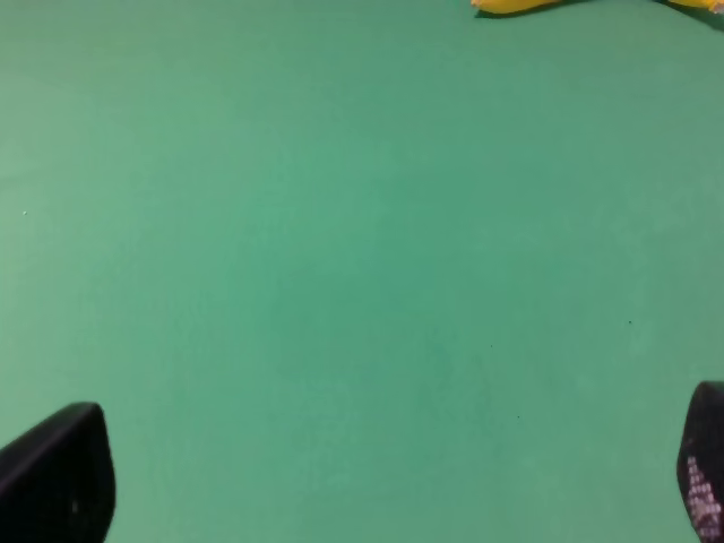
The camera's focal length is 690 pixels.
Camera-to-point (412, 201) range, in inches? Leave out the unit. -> 17.5
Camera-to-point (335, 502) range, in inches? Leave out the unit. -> 13.5
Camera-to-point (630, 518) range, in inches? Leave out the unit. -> 13.3
